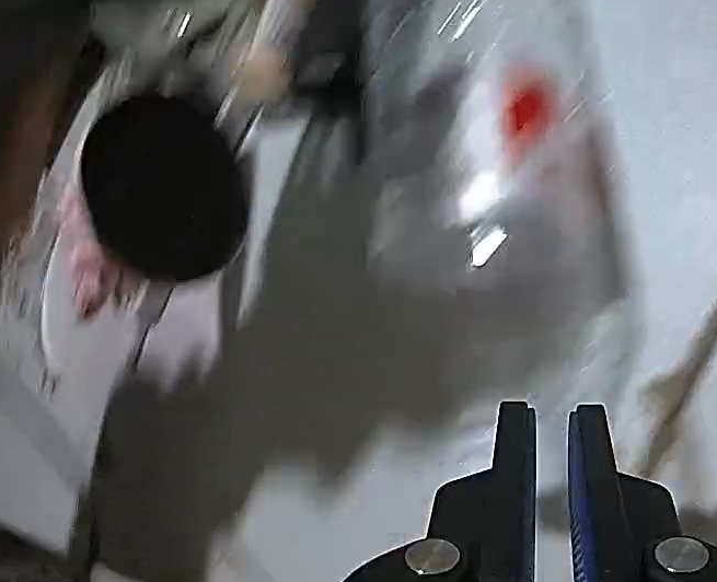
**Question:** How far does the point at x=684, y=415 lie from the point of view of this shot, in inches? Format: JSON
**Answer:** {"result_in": 7.2}

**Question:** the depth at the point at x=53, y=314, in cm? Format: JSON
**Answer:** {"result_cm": 52.9}

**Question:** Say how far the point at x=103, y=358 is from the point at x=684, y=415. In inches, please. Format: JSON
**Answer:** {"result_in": 14.9}

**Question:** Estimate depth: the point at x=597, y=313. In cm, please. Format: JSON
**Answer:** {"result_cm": 21.0}

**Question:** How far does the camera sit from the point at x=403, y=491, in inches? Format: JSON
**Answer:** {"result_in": 9.8}

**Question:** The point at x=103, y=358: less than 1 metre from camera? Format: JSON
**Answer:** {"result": true}

